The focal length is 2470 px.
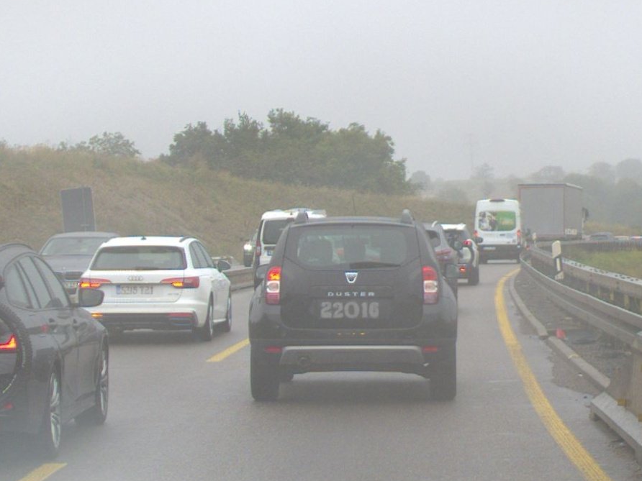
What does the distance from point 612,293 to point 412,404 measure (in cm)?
409

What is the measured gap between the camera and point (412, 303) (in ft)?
67.5

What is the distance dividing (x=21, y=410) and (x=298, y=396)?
594cm

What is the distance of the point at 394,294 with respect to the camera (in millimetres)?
20540

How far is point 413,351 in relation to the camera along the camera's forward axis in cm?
2040

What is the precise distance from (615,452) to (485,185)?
202cm

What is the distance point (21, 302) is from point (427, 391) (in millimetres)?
6604

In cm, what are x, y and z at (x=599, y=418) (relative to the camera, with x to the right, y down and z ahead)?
(190, 121, 1680)

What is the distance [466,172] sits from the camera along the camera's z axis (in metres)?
16.9

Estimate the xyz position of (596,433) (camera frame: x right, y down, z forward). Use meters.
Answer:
(1.89, 1.32, 16.86)

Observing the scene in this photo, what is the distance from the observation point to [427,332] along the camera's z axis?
20506 millimetres

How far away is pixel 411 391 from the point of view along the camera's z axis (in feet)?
67.2

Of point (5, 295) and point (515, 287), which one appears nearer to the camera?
point (5, 295)

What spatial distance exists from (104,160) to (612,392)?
4.37 metres

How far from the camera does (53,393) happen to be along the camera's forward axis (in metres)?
14.4

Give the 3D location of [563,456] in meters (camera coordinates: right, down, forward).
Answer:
(1.66, 1.48, 16.89)

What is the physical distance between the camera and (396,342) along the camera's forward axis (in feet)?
67.0

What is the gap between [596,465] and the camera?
661 inches

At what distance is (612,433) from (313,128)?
4.69 m
